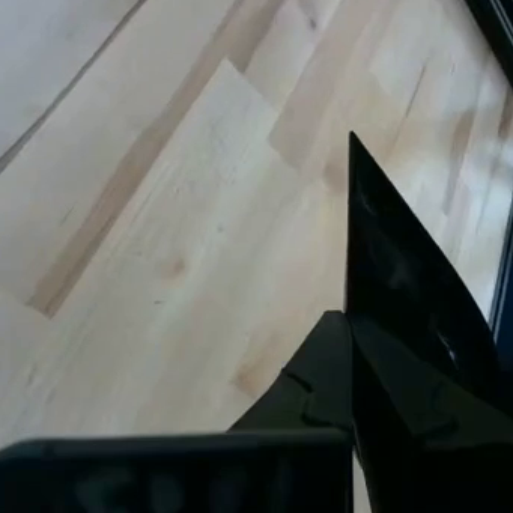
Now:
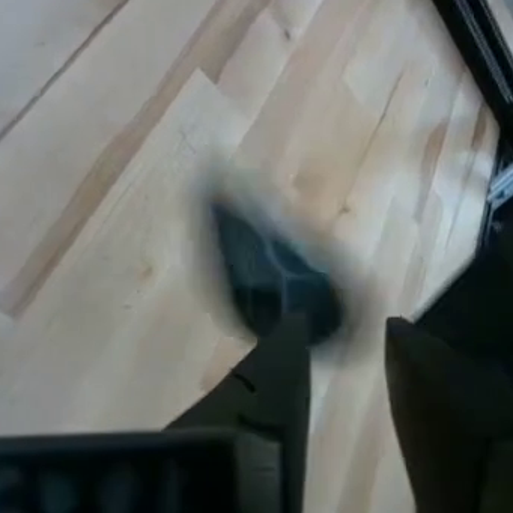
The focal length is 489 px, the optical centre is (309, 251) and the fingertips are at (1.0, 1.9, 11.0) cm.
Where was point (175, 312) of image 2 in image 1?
[207, 306]
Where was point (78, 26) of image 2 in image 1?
[105, 17]
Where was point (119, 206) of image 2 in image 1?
[150, 200]
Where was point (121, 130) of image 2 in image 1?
[149, 123]
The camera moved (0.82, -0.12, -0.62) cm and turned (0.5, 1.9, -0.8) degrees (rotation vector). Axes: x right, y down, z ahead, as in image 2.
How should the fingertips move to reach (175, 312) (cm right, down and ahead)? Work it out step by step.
Match in image 1: (207, 306)
Lens distortion: small
Without the rotation = (207, 306) rotated by (-0.5, -1.9, 0.8) degrees = (189, 309)
Disparity in x = 189 − 175 = 14 px
Pixels from centre = 189 − 309 = -120 px
Depth = (focal length × move right − pixels from centre × move ahead) / disparity = (489 × 0.82 − (-120) × (-0.62)) / 14 = (400.98 − 74.4) / 14 = 326.58 / 14 = 23.3 cm
Right of the camera = (x − centre x) × depth / focal length = (175 − 309) × 23.3 / 489 = -6.4 cm
Down from the camera = (y − centre y) × depth / focal length = (312 − 251) × 23.3 / 489 = 2.9 cm
Offset = (right, down, depth) − fingertips = (-6.4, 2.9, 23.3) − (1.0, 1.9, 11.0) = (-7.4, 1.0, 12.3) cm
Is that point where the fingertips would close? no
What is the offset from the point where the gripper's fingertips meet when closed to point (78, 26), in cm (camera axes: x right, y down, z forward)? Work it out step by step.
Match in image 1: (105, 17)
Lens distortion: small
Without the rotation = (105, 17) rotated by (-0.5, -1.9, 0.8) degrees = (90, 16)
Disparity in x = 90 − 78 = 12 px
Pixels from centre = 90 − 309 = -219 px
Depth = (focal length × move right − pixels from centre × move ahead) / disparity = (489 × 0.82 − (-219) × (-0.62)) / 12 = (400.98 − 135.78) / 12 = 265.2 / 12 = 22.1 cm
Right of the camera ≈ -10.6 cm
Down from the camera ≈ -10.3 cm
Offset = (right, down, depth) − fingertips = (-10.6, -10.3, 22.1) − (1.0, 1.9, 11.0) = (-11.6, -12.2, 11.1) cm
Is that point where the fingertips would close? no
